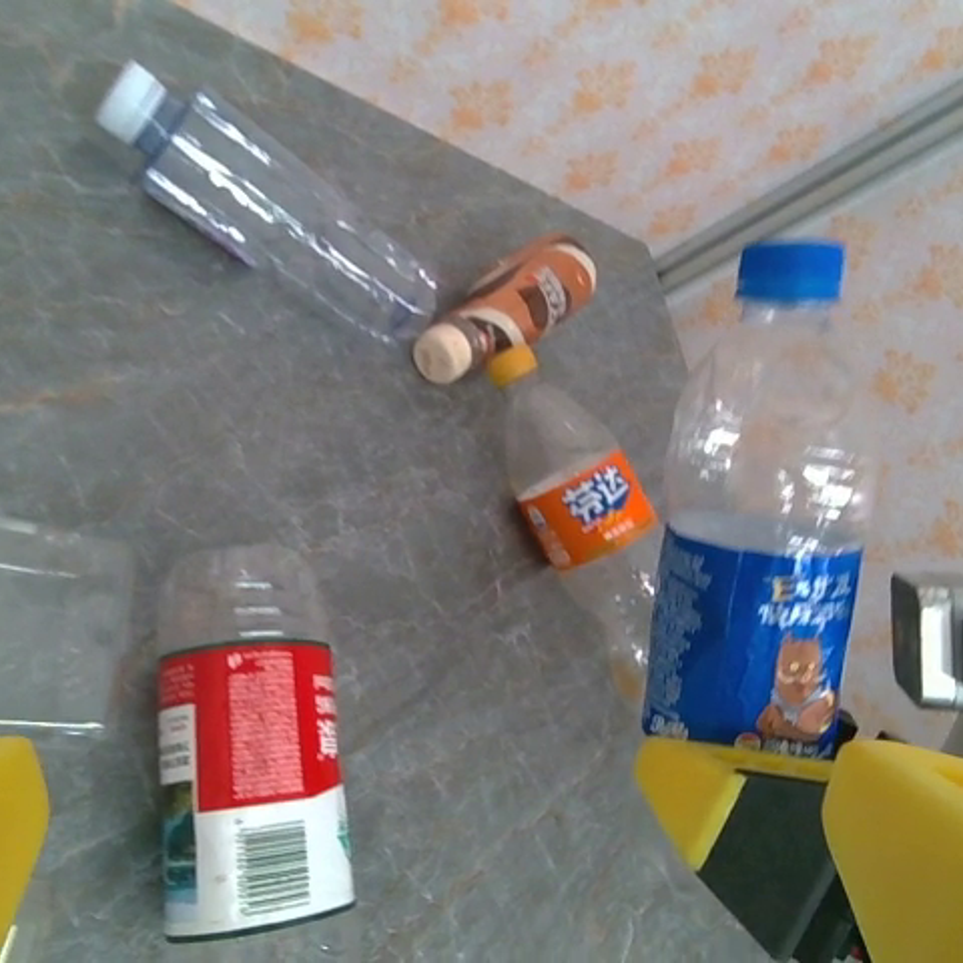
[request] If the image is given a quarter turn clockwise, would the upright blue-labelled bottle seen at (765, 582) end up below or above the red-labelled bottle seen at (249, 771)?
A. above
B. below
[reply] B.
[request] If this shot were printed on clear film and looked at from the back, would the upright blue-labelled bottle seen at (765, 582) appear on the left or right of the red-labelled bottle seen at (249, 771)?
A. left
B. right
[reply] A.
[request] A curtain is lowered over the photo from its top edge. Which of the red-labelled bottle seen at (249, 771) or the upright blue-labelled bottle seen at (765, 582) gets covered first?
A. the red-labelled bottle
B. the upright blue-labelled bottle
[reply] B.
